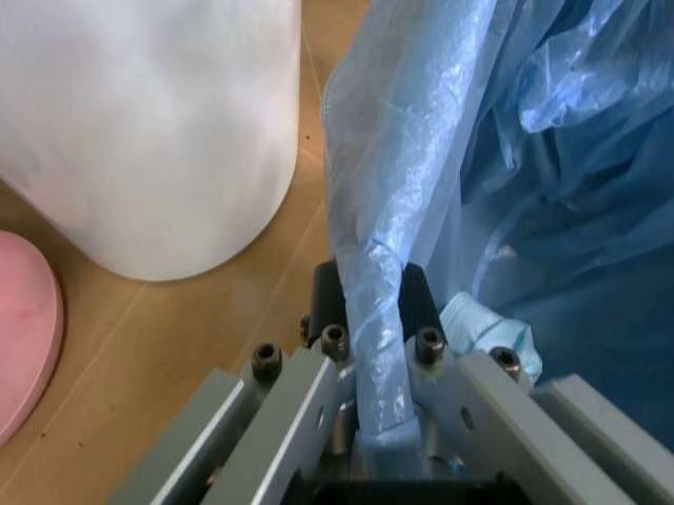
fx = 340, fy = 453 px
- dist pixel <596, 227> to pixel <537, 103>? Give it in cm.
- 8.8 cm
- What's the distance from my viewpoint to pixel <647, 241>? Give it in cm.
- 18.3 cm
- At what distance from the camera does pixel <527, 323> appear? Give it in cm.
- 24.4 cm
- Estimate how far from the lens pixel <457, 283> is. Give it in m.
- 0.245 m
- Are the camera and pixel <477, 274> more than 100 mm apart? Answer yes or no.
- yes
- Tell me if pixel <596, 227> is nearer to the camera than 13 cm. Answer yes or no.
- no
